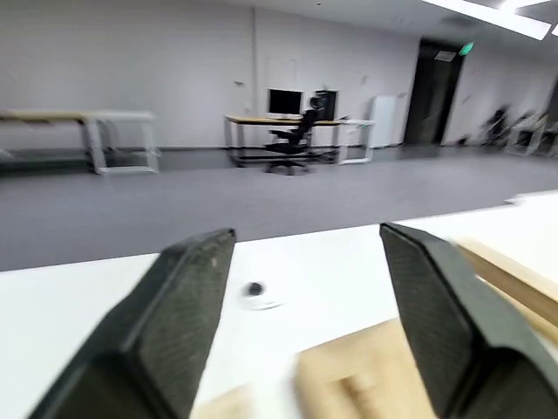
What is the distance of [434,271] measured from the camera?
0.063 meters

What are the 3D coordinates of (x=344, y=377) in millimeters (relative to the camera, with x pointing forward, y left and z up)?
(226, -50, -133)

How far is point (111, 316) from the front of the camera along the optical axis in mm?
53

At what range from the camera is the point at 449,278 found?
6.0 centimetres

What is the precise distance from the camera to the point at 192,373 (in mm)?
66

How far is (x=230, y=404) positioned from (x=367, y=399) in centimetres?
11.0

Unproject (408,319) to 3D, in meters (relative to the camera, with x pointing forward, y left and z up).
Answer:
(0.077, -0.036, -0.028)

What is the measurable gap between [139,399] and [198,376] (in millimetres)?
21

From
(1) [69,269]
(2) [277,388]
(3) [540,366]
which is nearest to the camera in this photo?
(3) [540,366]

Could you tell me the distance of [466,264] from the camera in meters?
0.064

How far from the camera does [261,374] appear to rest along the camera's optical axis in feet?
0.792

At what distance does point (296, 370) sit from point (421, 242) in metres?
0.226

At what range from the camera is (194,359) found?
68mm

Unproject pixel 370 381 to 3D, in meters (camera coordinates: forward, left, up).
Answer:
(0.225, -0.072, -0.136)

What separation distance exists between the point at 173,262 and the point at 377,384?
0.229 meters

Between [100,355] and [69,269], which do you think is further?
[69,269]

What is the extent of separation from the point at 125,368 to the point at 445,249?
7.6 centimetres

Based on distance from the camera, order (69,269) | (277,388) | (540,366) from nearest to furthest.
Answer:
1. (540,366)
2. (277,388)
3. (69,269)

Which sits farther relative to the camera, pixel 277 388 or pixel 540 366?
pixel 277 388

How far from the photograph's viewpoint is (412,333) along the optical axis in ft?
0.245

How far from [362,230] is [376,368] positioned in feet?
1.192

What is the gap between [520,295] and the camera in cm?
35.7

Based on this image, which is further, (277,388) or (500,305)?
(277,388)
